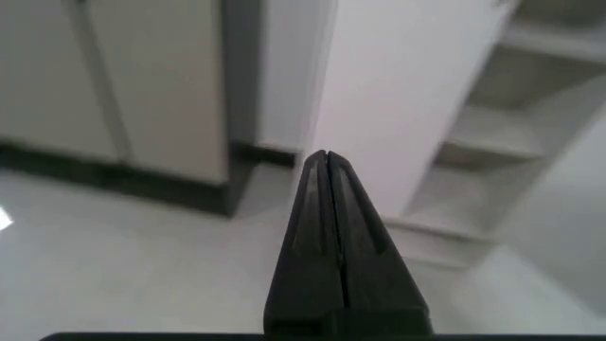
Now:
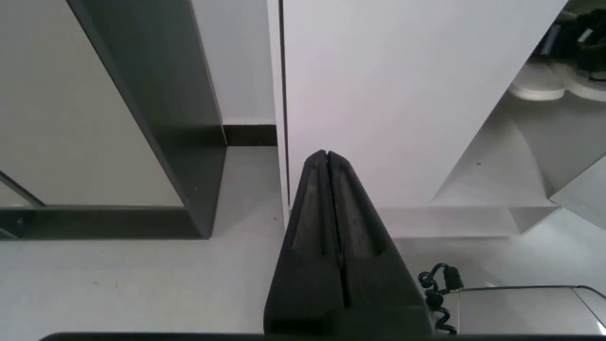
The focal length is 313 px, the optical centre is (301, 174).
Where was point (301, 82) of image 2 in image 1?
[321, 110]
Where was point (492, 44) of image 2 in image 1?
[433, 105]
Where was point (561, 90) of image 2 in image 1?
[483, 145]
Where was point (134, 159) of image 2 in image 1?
[204, 144]
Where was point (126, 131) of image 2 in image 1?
[208, 123]
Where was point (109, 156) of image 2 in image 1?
[189, 139]
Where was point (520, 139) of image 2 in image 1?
[477, 190]
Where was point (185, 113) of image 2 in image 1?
[239, 124]
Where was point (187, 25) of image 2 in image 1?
[253, 70]
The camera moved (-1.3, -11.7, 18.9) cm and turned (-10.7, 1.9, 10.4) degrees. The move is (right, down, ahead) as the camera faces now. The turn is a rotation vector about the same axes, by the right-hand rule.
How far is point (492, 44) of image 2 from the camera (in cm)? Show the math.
Same point in image 1: (433, 105)
Lens distortion: small
Corrected for the turn = (433, 105) rotated by (10.7, -1.9, -10.4) degrees = (409, 18)
Shift in x = 409 − 492 = -83 px
Pixels from centre = 409 − 301 = 108 px
Depth = (focal length × move right − pixels from centre × move ahead) / shift = (313 × (-1.3) − 108 × 18.9) / (-83) = (-406.9 − 2041.2) / (-83) = -2448.1 / (-83) = 29.5 cm
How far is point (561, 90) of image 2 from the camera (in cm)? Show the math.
Same point in image 1: (483, 145)
Lens distortion: small
Corrected for the turn = (483, 145) rotated by (10.7, -1.9, -10.4) degrees = (463, 53)
Shift in x = 463 − 561 = -98 px
Pixels from centre = 463 − 301 = 162 px
Depth = (focal length × move right − pixels from centre × move ahead) / shift = (313 × (-1.3) − 162 × 18.9) / (-98) = (-406.9 − 3061.8) / (-98) = -3468.7 / (-98) = 35.4 cm
